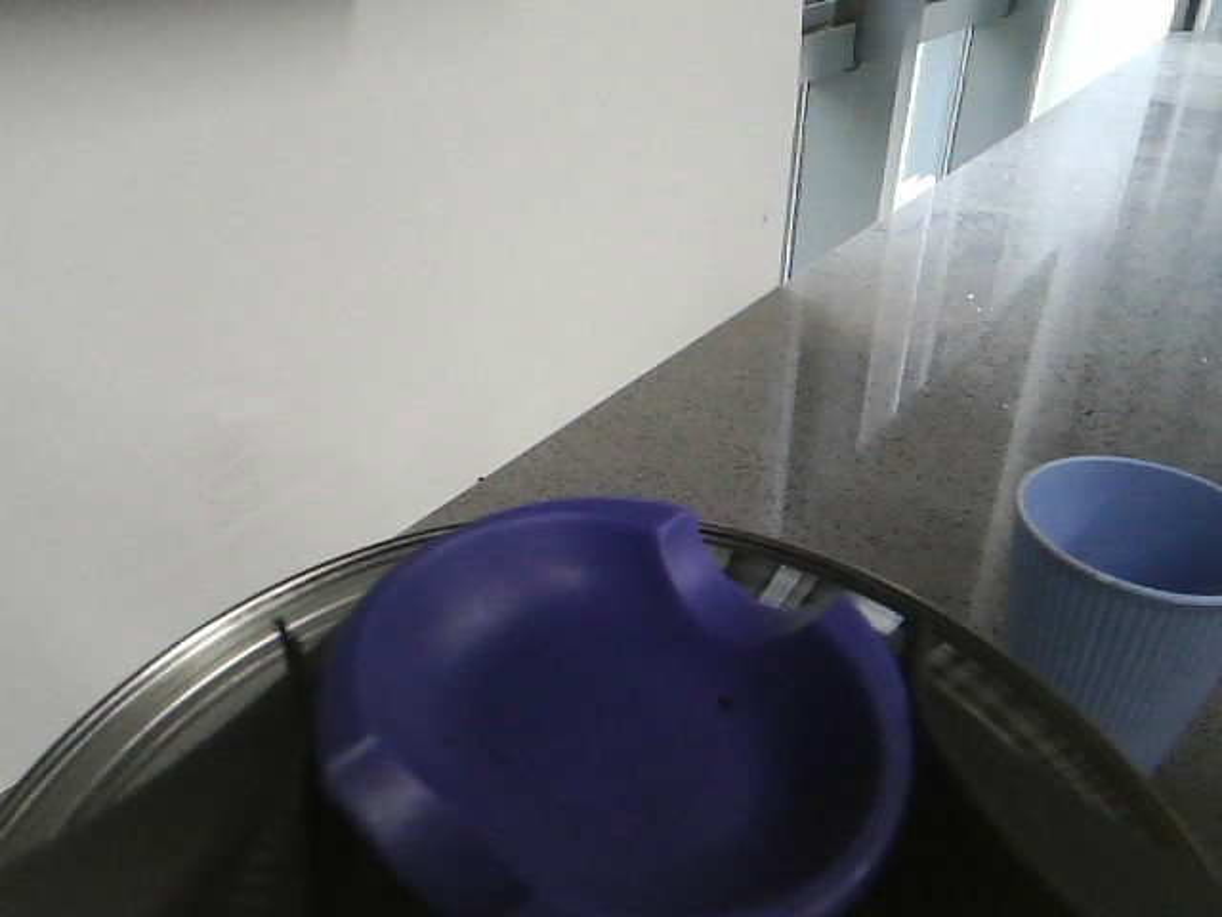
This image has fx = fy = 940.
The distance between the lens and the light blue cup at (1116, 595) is 31.5 centimetres.
